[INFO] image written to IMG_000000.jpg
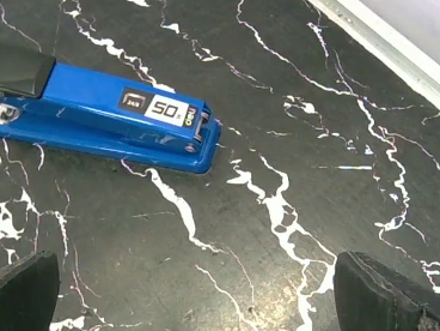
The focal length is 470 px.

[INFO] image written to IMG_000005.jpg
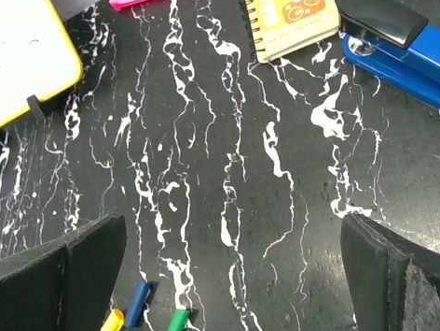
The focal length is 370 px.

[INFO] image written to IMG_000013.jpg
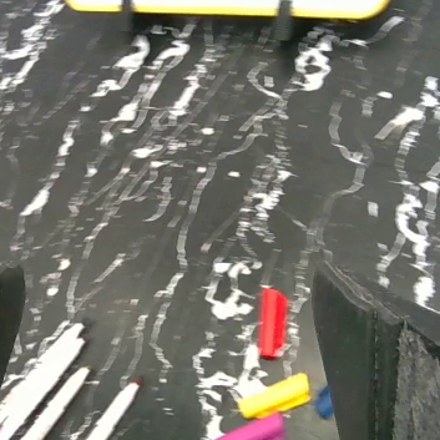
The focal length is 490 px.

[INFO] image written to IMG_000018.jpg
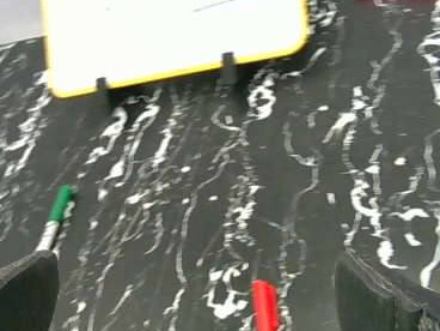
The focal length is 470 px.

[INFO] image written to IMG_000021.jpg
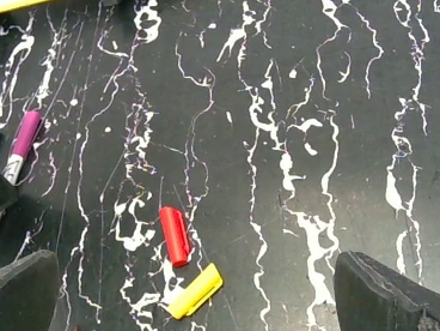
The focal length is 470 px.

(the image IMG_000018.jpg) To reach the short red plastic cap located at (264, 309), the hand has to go right.
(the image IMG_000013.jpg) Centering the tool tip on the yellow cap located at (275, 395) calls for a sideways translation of 5.5 centimetres right.
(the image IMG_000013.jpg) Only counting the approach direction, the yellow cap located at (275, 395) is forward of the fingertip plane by 1.6 centimetres.
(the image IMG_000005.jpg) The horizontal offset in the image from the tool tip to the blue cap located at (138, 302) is 9.3 centimetres left.
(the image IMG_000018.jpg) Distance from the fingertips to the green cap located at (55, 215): 34.8 centimetres.
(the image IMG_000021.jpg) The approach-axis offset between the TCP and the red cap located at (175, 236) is 10.9 centimetres.
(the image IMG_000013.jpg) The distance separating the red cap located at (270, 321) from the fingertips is 16.8 centimetres.
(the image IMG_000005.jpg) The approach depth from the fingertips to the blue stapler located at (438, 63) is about 12.4 centimetres.
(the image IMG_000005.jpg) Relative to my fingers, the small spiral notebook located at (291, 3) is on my right.
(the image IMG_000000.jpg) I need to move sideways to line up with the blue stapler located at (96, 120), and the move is 5.5 centimetres left.
